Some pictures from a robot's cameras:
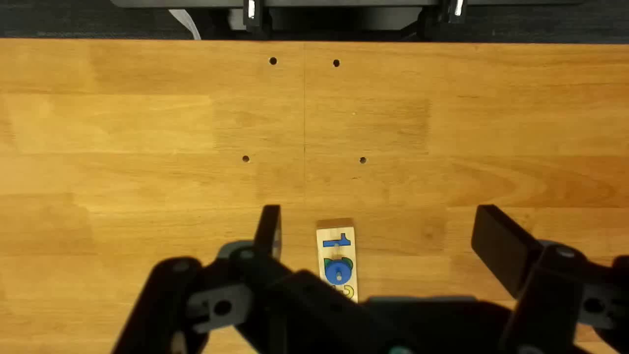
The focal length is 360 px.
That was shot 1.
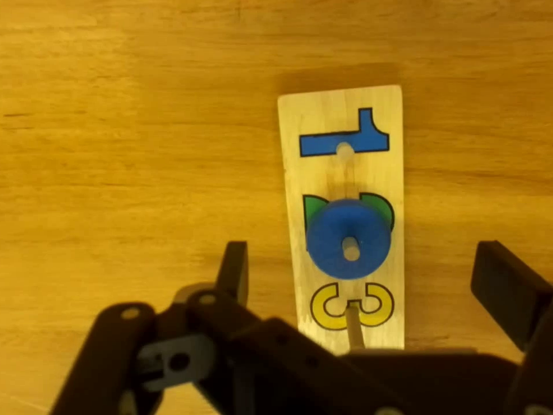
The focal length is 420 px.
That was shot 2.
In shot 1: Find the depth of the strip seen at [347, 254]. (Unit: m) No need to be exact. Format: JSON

{"value_m": 0.52}

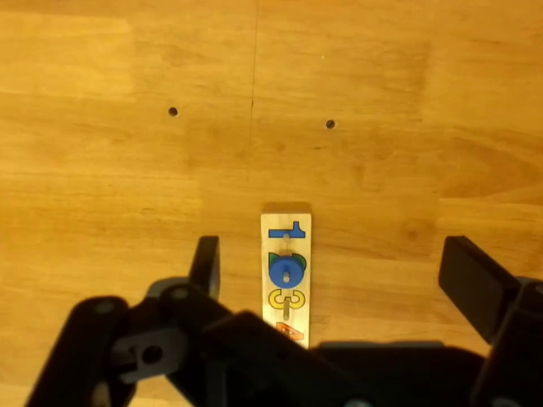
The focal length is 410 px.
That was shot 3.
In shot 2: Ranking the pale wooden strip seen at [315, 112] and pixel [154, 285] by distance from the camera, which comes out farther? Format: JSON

{"value": "pixel [154, 285]"}

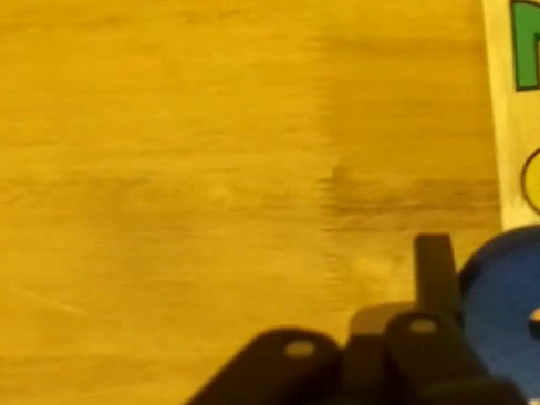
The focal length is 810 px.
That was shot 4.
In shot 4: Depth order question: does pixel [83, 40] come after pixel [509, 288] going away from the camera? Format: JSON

{"value": true}

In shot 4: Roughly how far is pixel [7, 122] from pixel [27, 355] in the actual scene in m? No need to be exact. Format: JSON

{"value_m": 0.10}

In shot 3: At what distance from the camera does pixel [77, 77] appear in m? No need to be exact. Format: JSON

{"value_m": 0.42}

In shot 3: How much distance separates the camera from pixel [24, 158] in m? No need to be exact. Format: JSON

{"value_m": 0.45}

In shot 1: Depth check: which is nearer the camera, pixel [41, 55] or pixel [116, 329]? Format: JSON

{"value": "pixel [41, 55]"}

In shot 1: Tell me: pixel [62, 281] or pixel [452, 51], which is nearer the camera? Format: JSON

{"value": "pixel [452, 51]"}

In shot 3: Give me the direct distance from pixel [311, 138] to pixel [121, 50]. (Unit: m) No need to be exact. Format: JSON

{"value_m": 0.21}

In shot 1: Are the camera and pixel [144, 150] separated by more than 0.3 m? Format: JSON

{"value": true}

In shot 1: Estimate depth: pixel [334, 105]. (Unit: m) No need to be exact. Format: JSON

{"value_m": 0.48}

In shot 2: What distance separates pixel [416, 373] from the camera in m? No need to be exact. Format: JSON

{"value_m": 0.09}

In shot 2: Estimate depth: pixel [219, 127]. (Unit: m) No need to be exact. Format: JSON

{"value_m": 0.20}

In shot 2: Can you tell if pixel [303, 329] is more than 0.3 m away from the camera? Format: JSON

{"value": false}

